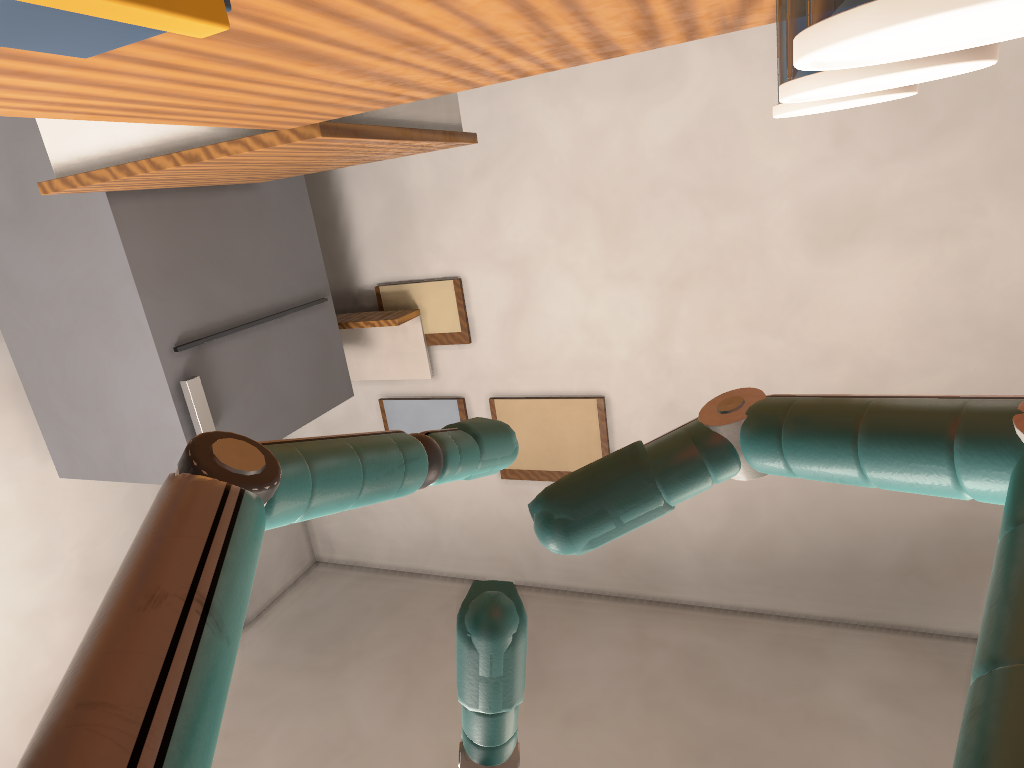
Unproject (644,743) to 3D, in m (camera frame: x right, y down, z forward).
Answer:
(0.481, 1.304, 2.223)

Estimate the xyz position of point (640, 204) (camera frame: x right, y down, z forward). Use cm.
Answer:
(49.7, -69.5, 237.1)

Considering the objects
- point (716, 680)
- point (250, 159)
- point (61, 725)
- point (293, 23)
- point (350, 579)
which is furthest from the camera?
point (350, 579)

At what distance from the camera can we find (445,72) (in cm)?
85.4

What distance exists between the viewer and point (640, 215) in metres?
2.385

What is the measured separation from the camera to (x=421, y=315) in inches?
112.20

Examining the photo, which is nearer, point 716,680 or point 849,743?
point 849,743

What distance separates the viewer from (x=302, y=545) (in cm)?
360.2

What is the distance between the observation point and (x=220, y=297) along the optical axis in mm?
2041

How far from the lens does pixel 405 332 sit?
2.898 meters

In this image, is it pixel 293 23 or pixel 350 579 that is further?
pixel 350 579

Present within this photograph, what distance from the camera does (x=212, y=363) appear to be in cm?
200.7

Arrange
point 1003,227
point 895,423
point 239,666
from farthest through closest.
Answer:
point 239,666, point 1003,227, point 895,423

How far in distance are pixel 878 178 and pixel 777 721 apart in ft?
6.401

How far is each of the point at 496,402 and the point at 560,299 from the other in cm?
58.3

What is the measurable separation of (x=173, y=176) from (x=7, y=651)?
1.884 meters

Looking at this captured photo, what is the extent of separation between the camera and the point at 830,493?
8.136 ft

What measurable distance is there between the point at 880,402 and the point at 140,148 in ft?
5.492

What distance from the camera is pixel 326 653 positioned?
2.916m

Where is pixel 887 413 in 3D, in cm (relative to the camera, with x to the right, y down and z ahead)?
(5.5, 0.4, 9.0)

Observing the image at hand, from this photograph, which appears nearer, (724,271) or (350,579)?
(724,271)

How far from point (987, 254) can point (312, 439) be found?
2.550m

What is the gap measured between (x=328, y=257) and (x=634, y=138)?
1.531 meters
